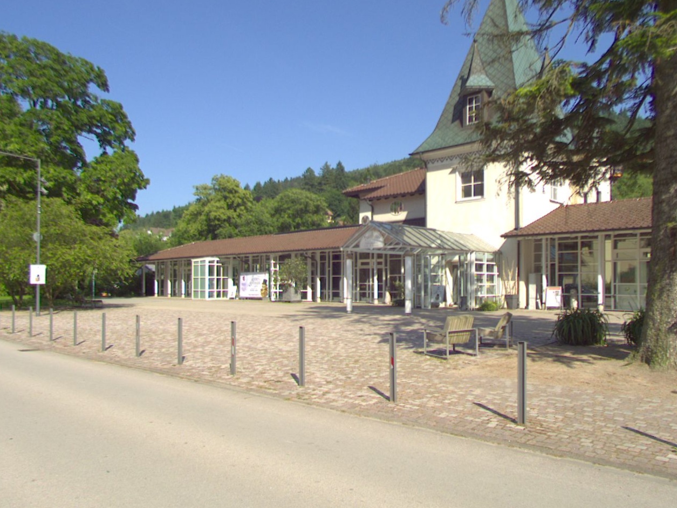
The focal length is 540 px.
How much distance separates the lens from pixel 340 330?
51.8 ft

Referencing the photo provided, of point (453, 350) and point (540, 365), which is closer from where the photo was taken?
point (540, 365)

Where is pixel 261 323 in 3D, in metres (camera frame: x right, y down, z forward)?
(-2.73, 2.39, 19.02)

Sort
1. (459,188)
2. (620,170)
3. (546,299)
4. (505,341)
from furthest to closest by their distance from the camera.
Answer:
(459,188) > (546,299) > (505,341) > (620,170)

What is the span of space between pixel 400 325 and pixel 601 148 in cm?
815

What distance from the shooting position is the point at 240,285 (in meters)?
39.7

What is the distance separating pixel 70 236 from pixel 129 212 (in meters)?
13.1

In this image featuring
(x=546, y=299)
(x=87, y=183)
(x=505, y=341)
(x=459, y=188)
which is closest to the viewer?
(x=505, y=341)

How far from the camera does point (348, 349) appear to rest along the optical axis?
38.9 feet

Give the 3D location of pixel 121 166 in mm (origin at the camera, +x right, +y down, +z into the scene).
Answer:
(-16490, -6445, 41344)

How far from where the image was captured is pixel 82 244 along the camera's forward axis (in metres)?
28.6

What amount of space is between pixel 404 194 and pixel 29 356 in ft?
84.4

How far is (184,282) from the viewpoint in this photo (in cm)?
4745

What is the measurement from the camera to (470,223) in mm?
26825

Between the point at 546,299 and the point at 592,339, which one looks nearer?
the point at 592,339

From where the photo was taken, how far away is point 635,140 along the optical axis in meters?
10.6

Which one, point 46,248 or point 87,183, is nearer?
point 46,248

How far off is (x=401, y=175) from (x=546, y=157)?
31.2 m

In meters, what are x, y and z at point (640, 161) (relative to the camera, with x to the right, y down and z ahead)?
(6.26, -1.85, 11.15)

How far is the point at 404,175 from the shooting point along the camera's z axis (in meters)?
41.9

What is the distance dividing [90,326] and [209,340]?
736 centimetres

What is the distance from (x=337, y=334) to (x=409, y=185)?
23.4 meters

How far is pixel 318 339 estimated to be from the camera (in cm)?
1371
